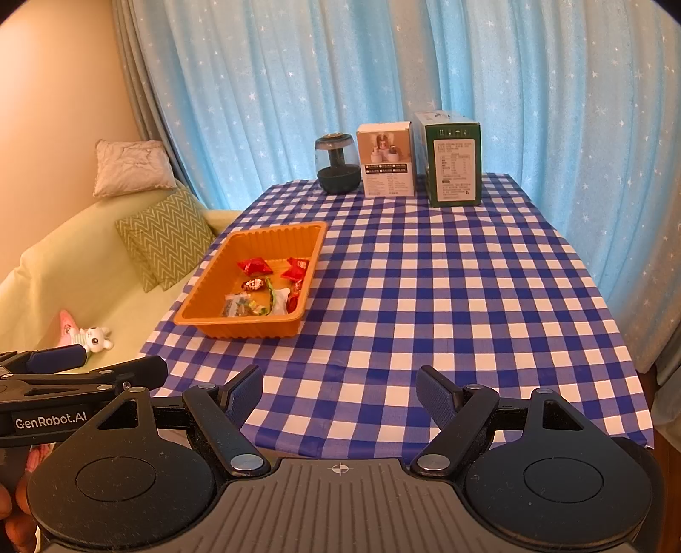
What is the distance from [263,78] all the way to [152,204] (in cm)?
78.5

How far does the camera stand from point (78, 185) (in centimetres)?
114.6

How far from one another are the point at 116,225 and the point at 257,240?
1043 mm

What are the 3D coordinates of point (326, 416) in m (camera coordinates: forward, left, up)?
(0.361, 0.016, -0.146)

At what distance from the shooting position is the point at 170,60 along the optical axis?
42.49 inches

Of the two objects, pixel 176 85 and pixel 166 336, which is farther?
pixel 176 85

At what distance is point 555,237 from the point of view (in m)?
0.55

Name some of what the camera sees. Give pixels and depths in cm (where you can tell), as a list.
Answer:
- orange plastic tray (199, 297): 50.7 cm
- dark glass jar (336, 163)
- green box (453, 158): 63.8 cm
- white box (386, 158): 75.1 cm

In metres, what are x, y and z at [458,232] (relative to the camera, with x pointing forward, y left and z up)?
(0.622, -0.246, 0.129)

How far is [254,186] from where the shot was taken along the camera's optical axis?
4.664 ft

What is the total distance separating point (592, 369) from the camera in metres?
0.32

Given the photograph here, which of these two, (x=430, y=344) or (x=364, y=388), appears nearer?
(x=364, y=388)

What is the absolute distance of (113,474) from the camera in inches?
1.73

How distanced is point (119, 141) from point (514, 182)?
1831mm

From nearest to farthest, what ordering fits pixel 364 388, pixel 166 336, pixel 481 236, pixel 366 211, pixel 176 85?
pixel 364 388, pixel 166 336, pixel 481 236, pixel 366 211, pixel 176 85

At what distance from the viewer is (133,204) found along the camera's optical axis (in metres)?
1.24

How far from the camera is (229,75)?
3.456 feet

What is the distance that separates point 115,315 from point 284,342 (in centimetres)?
118.7
